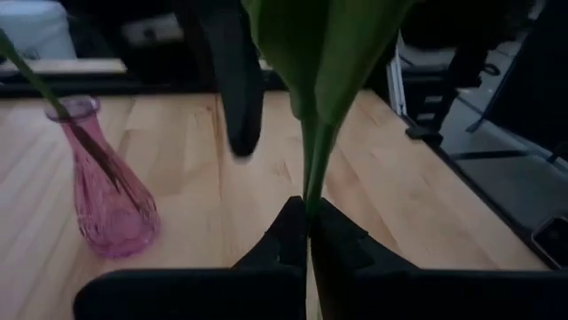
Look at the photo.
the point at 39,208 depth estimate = 315 mm.
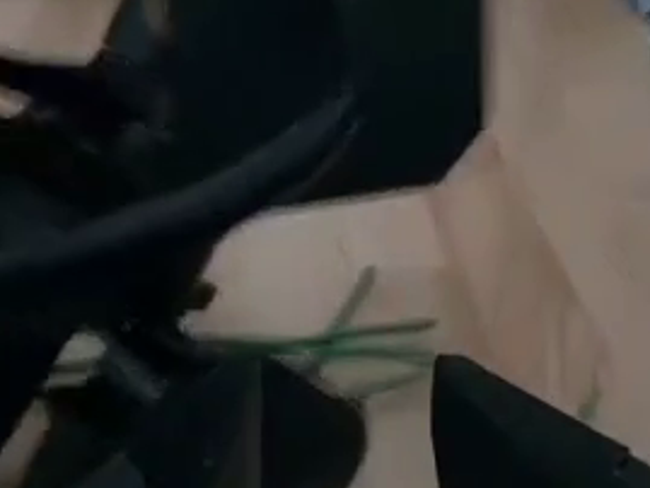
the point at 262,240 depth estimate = 368 mm.
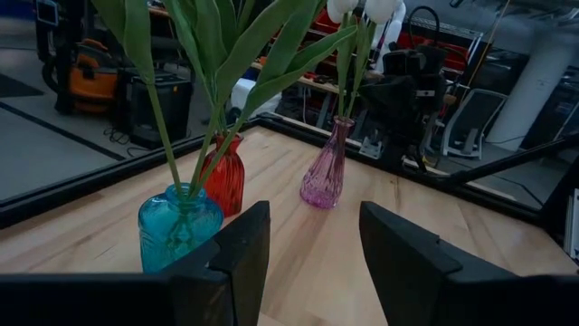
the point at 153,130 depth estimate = 2340 mm.
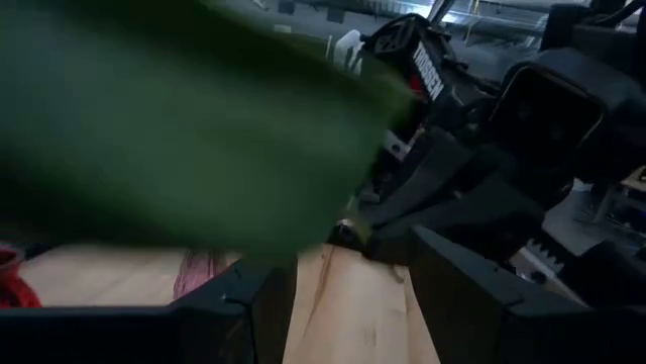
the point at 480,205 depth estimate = 156 mm.
